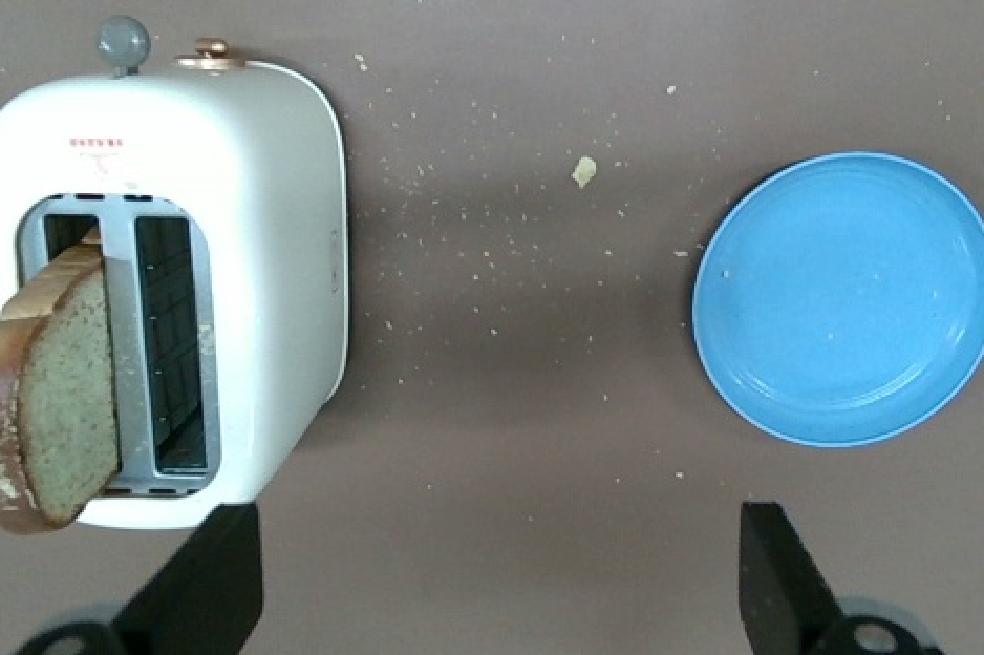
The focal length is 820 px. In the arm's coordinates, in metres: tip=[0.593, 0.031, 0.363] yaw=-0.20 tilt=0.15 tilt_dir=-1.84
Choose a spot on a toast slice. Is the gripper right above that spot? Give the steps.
Toast slice: pixel (40, 423)
Spot straight below the gripper: (543, 176)
Offset right in the image ~ -0.200 m
Offset up in the image ~ -0.056 m
Image right, in the arm's axes = (cos(yaw), sin(yaw)) = (cos(-0.20), sin(-0.20)) = (0.980, -0.199)
Image up, in the arm's axes = (-sin(yaw), cos(yaw)) = (0.199, 0.980)
Move = offset right * image right + offset up * image up = -0.200 * (0.980, -0.199) + (-0.056) * (0.199, 0.980) = (-0.207, -0.015) m
Goal = tip + move = (0.593, 0.031) + (-0.207, -0.015) = (0.386, 0.016) m
Length of the move = sqrt((-0.207)**2 + (-0.015)**2) = 0.208 m
Lined up (within 0.02 m)? 0.208 >= 0.02, so no
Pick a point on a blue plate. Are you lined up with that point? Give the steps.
Blue plate: pixel (848, 282)
Spot straight below the gripper: (543, 176)
Offset right in the image ~ 0.200 m
Offset up in the image ~ -0.075 m
Image right, in the arm's axes = (cos(yaw), sin(yaw)) = (cos(-0.20), sin(-0.20)) = (0.980, -0.199)
Image up, in the arm's axes = (-sin(yaw), cos(yaw)) = (0.199, 0.980)
Move = offset right * image right + offset up * image up = 0.200 * (0.980, -0.199) + (-0.075) * (0.199, 0.980) = (0.181, -0.113) m
Goal = tip + move = (0.593, 0.031) + (0.181, -0.113) = (0.774, -0.082) m
Length of the move = sqrt(0.181**2 + (-0.113)**2) = 0.213 m
Lined up (within 0.02 m)? 0.213 >= 0.02, so no
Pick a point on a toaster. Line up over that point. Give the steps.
Toaster: pixel (204, 171)
Spot straight below the gripper: (543, 176)
Offset right in the image ~ -0.148 m
Offset up in the image ~ 0.035 m
Image right, in the arm's axes = (cos(yaw), sin(yaw)) = (cos(-0.20), sin(-0.20)) = (0.980, -0.199)
Image up, in the arm's axes = (-sin(yaw), cos(yaw)) = (0.199, 0.980)
Move = offset right * image right + offset up * image up = -0.148 * (0.980, -0.199) + 0.035 * (0.199, 0.980) = (-0.138, 0.064) m
Goal = tip + move = (0.593, 0.031) + (-0.138, 0.064) = (0.455, 0.095) m
Length of the move = sqrt((-0.138)**2 + 0.064**2) = 0.152 m
Lined up before moving (within 0.02 m)? 0.152 >= 0.02, so no
